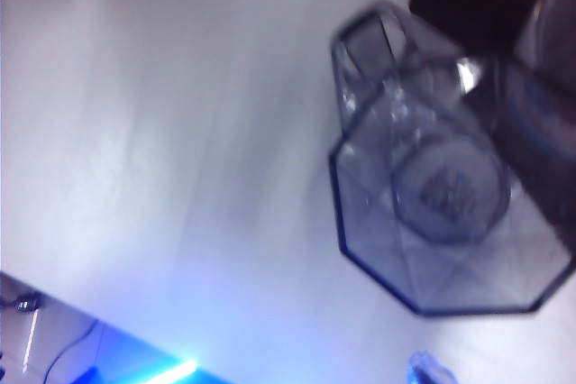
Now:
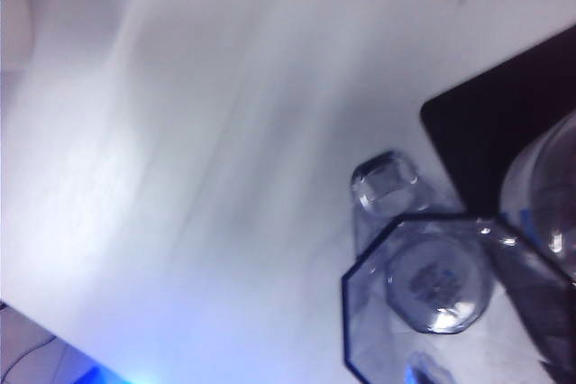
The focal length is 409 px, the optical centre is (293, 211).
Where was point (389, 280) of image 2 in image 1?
[398, 198]
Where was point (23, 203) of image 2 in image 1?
[20, 173]
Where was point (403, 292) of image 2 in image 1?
[414, 206]
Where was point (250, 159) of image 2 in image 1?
[237, 89]
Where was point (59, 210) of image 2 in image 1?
[54, 174]
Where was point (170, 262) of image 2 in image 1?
[170, 211]
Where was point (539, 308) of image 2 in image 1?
[565, 200]
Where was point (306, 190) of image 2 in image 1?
[300, 112]
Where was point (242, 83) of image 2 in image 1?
[220, 8]
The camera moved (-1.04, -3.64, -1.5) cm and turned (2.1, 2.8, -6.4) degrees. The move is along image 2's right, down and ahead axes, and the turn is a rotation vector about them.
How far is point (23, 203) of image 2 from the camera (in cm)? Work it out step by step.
Match in image 1: (20, 173)
Lens distortion: small
Without the rotation = (20, 173) rotated by (-2.1, -2.8, 6.4) degrees = (-3, 155)
Shift in y = 155 − 203 = -48 px
Pixels from centre = 155 − 211 = -56 px
Depth = (focal length × move down − pixels from centre × move ahead) ÷ shift = (409 × (-3.64) − (-56) × (-1.5)) ÷ (-48) = (-1488.76 − 84) ÷ (-48) = -1572.76 ÷ (-48) = 32.8 cm
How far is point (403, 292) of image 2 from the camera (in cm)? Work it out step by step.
Match in image 1: (414, 206)
Lens distortion: small
Without the rotation = (414, 206) rotated by (-2.1, -2.8, 6.4) degrees = (392, 233)
Shift in y = 233 − 292 = -59 px
Pixels from centre = 233 − 211 = 22 px
Depth = (focal length × move down − pixels from centre × move ahead) ÷ shift = (409 × (-3.64) − 22 × (-1.5)) ÷ (-59) = (-1488.76 − (-33)) ÷ (-59) = -1455.76 ÷ (-59) = 24.7 cm
